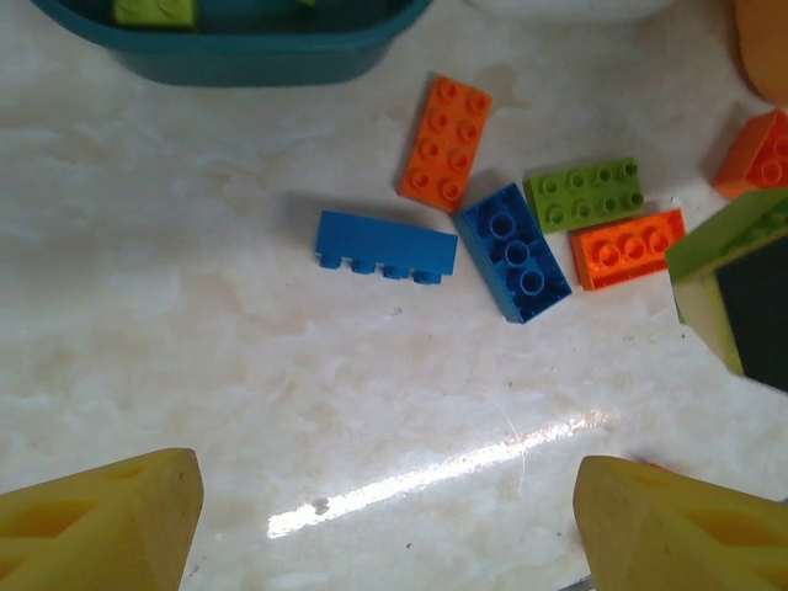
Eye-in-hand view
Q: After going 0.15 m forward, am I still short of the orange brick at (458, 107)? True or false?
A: True.
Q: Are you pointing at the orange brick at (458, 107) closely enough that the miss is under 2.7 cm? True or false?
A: False.
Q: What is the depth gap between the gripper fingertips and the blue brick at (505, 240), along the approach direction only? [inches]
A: About 6.6 in, forward only.
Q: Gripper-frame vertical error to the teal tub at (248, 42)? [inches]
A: You'd move 3.1 in up.
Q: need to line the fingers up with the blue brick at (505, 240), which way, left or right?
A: Pretty sure it's right.
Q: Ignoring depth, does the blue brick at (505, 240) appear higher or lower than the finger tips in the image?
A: In the image, the blue brick at (505, 240) appears higher than the finger tips.
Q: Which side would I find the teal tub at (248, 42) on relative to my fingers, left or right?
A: Left!
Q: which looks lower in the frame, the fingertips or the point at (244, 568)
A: The point at (244, 568) is lower in the frame.
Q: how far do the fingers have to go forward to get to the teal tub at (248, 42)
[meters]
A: Estimated 0.127 m.
